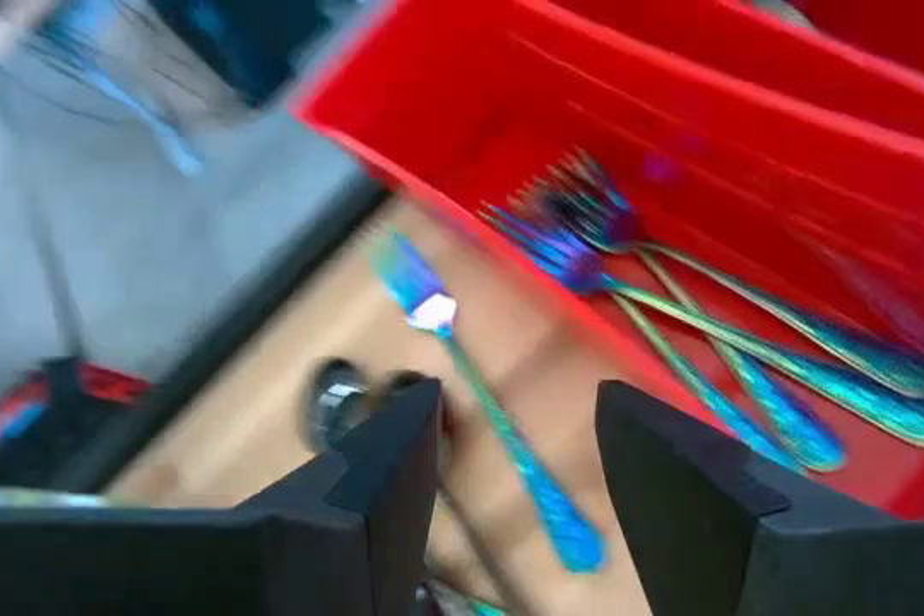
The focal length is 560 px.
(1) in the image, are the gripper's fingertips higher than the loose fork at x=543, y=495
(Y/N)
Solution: Y.
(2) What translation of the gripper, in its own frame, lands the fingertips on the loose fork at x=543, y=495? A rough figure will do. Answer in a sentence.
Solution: The TCP reaches the loose fork at x=543, y=495 after a tool-frame translation of 3 cm right, 11 cm down and 11 cm forward.
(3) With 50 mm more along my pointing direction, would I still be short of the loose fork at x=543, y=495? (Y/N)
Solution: Y
